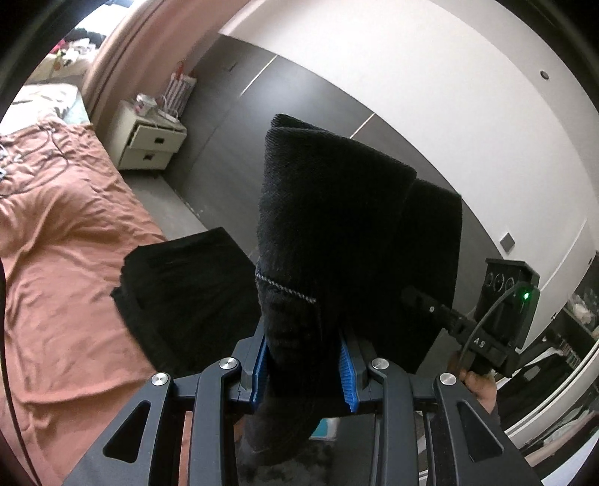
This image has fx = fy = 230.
Is the separation between pixel (233, 199) and the camera under 240 centimetres? (Y/N)
Answer: Y
How much distance separates the camera from pixel (217, 243)?
Answer: 40.3 centimetres
Let me know the depth of pixel (306, 261).
Answer: 9.4 centimetres
If you stretched a string from pixel (380, 125) straight to pixel (339, 97), how long would it be?
Answer: 24.5 centimetres
I want to know how far pixel (339, 97) is from the camera.
Answer: 91.4 centimetres
